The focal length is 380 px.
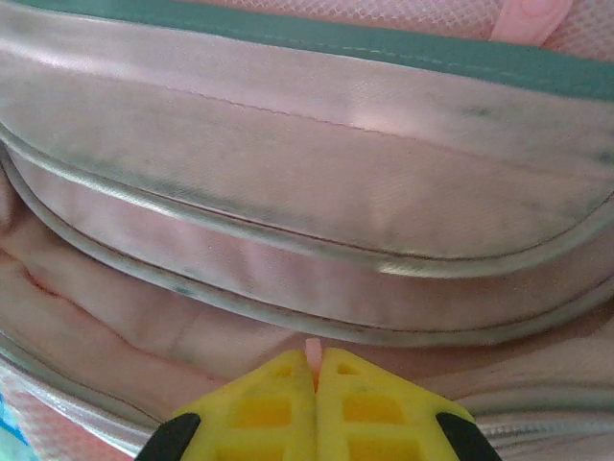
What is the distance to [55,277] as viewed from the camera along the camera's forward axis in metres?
0.13

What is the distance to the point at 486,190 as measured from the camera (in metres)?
0.09

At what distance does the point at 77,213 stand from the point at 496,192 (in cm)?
12.9

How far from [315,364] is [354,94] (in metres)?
0.07

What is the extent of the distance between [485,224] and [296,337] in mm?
61

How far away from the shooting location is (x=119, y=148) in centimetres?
11.3

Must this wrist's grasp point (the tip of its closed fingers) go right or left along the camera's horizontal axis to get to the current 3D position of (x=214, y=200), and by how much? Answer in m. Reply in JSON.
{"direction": "left", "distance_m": 0.027}

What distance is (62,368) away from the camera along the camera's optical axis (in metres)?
0.11

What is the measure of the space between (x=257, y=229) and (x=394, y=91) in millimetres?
48

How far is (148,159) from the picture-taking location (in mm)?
110

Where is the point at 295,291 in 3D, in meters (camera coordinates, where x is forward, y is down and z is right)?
(0.107, 0.016, -0.003)

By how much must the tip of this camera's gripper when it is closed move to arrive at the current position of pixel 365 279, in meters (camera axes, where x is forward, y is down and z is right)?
(0.005, -0.023, 0.013)

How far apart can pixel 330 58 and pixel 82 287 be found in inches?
4.27

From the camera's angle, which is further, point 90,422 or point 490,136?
point 90,422

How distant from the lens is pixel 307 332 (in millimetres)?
109

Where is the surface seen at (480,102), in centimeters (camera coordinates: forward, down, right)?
(8.4, -3.0, 3.9)

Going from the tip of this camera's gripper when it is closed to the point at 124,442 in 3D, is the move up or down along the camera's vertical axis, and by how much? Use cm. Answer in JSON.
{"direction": "down", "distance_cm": 2.3}

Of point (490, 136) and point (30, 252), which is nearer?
point (490, 136)

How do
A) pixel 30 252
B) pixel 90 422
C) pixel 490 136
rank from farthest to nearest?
1. pixel 30 252
2. pixel 90 422
3. pixel 490 136

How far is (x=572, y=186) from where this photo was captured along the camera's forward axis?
0.264 ft

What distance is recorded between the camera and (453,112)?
0.09 meters

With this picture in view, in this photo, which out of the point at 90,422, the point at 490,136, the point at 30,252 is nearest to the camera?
the point at 490,136

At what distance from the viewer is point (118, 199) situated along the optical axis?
11.6 cm

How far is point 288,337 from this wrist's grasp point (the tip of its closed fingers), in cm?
2.2

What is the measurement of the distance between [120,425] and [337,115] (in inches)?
3.99

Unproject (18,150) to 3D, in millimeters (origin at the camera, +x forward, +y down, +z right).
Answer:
(123, -28, -95)

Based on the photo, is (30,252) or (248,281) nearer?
(248,281)
